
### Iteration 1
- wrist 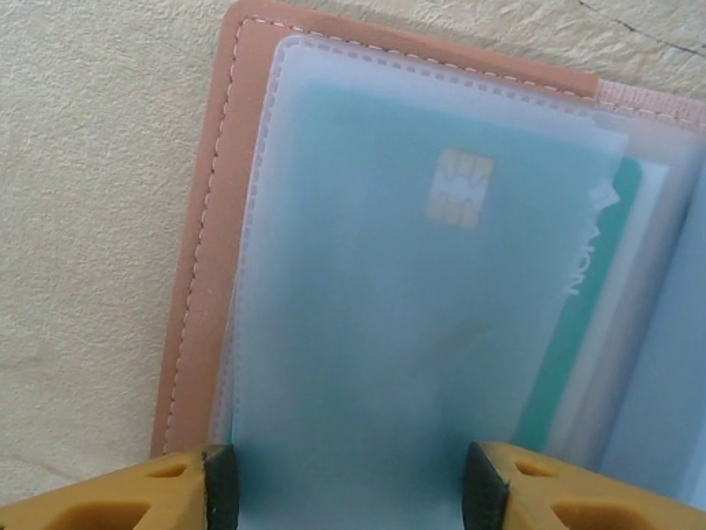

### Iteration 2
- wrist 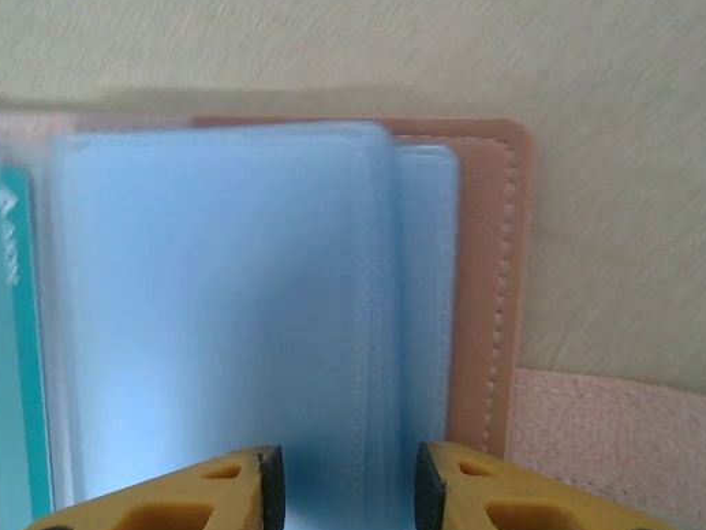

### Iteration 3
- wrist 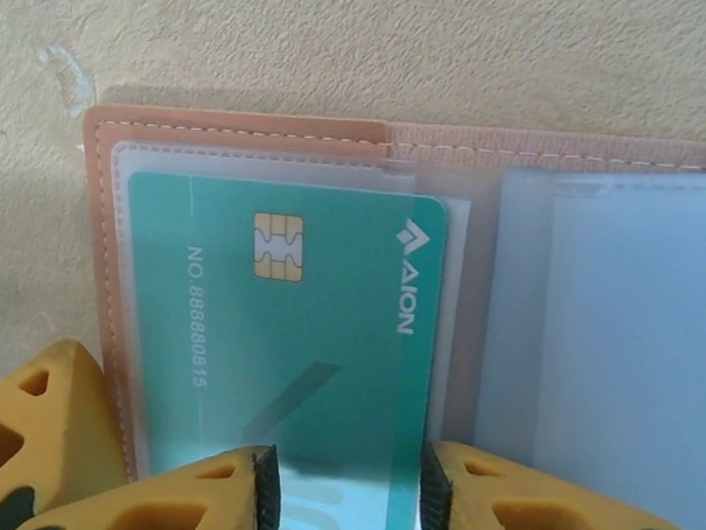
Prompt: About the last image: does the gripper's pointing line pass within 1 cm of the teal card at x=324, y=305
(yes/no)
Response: No.

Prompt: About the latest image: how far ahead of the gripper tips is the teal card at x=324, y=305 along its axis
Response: Approx. 1.1 cm.

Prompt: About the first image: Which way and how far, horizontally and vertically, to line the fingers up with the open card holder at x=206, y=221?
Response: Left by 2.6 cm, up by 3.7 cm.

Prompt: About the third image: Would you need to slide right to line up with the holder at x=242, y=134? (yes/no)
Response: No.

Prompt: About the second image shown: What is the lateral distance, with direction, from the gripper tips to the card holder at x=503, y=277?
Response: Right by 2.5 cm.

